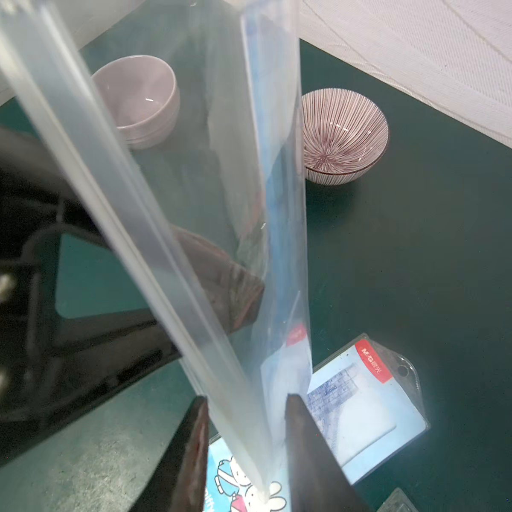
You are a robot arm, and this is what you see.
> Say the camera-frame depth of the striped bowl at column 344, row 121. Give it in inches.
13.7 inches from the camera.
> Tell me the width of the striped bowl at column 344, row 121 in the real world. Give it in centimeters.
It's about 9.5 centimeters across.
